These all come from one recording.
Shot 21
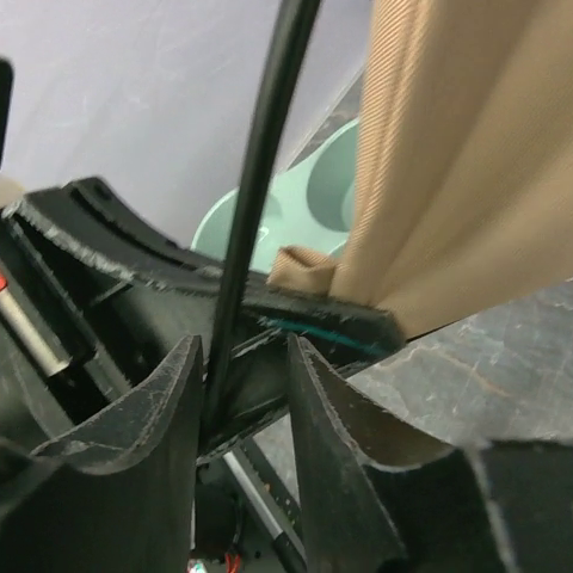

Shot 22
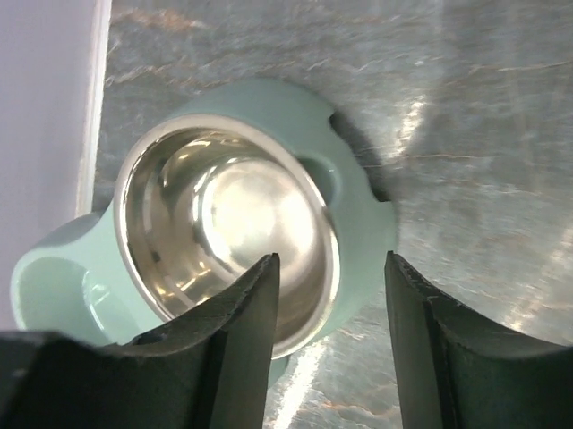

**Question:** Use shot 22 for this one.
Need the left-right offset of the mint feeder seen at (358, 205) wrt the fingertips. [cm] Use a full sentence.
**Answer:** Compared with the fingertips, the mint feeder seen at (358, 205) sits off to the side by 1.2 centimeters to the right.

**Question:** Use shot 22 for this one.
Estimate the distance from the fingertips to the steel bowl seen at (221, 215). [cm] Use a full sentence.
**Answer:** Measured at the fingertips, my distance to the steel bowl seen at (221, 215) is 11.7 centimeters.

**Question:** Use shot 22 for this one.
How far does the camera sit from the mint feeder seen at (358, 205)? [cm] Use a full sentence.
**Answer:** Looking through the camera, the mint feeder seen at (358, 205) is about 18.5 centimeters away.

